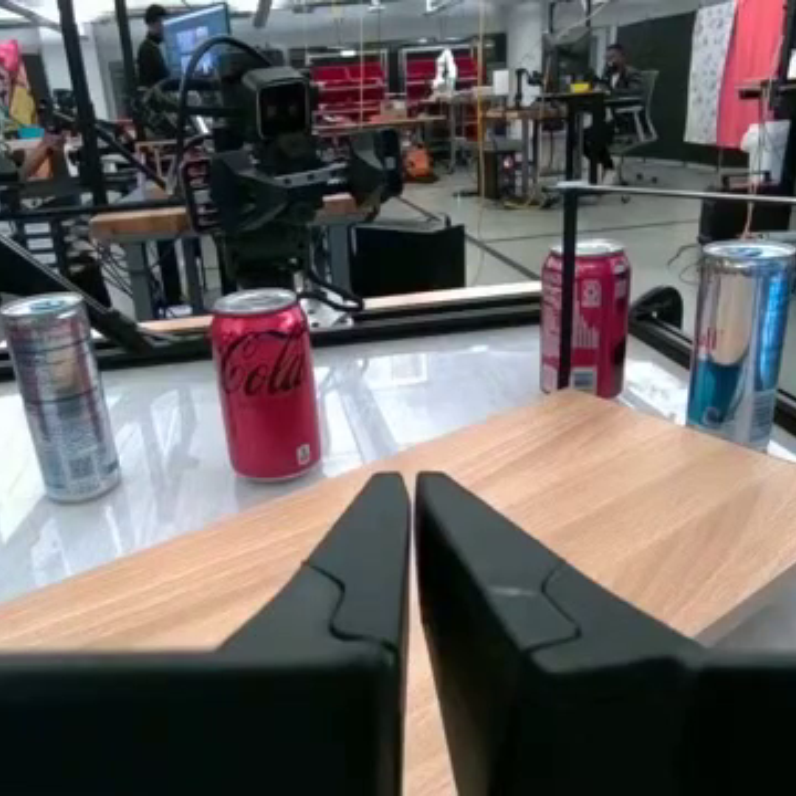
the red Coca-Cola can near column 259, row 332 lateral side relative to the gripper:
left
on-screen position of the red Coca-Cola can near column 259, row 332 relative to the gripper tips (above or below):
above
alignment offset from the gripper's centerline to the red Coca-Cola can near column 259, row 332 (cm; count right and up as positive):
-6.0, -6.4
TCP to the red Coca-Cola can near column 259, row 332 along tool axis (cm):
34.5
